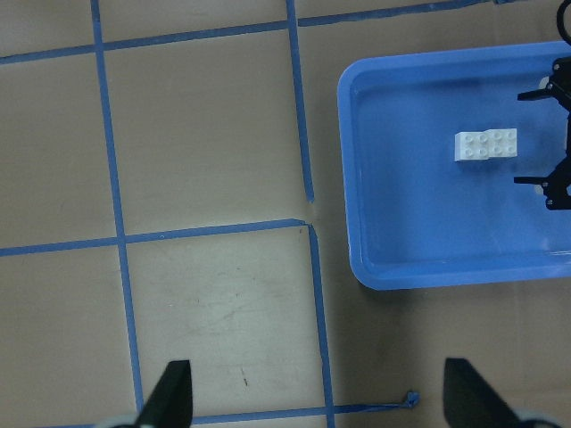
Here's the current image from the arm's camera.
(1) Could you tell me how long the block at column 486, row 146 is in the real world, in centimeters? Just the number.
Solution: 6.8
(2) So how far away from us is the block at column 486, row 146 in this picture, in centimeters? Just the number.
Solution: 47.5
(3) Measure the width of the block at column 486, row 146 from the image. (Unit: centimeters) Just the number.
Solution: 3.1
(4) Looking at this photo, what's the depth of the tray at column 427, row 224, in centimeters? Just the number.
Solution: 50.2
